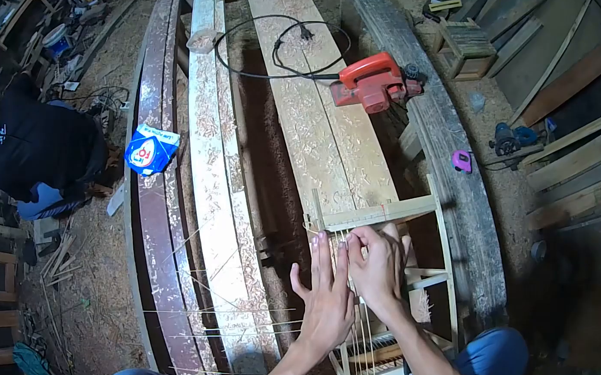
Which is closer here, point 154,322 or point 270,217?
point 154,322

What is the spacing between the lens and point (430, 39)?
54.81 inches

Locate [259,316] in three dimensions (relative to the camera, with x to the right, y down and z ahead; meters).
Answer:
(-0.097, 0.302, 0.564)

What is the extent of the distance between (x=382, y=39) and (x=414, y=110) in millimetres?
297

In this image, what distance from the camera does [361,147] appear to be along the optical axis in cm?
68.4

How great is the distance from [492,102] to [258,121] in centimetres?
138.0

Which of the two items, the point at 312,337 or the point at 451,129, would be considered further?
the point at 451,129

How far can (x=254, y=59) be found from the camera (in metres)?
1.330

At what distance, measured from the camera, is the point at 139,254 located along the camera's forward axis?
2.035 ft

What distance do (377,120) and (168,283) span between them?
1.150m

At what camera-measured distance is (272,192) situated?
1022 millimetres

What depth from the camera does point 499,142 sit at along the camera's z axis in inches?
45.45

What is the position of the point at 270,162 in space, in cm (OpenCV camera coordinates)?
(-12.0, -10.2, 106.5)

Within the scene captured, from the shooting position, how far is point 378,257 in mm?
340

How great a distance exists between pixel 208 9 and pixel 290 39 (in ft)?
1.399

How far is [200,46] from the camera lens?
0.775m

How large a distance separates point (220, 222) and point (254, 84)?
79.6 centimetres

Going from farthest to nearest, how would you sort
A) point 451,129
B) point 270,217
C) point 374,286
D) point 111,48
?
point 111,48, point 270,217, point 451,129, point 374,286

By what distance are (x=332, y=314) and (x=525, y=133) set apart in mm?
1565

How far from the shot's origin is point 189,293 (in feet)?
1.904

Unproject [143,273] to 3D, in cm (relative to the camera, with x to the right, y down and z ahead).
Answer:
(-43.0, 22.9, 60.3)

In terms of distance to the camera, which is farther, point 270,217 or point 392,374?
point 270,217

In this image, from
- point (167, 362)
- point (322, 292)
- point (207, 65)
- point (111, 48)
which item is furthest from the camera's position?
point (111, 48)
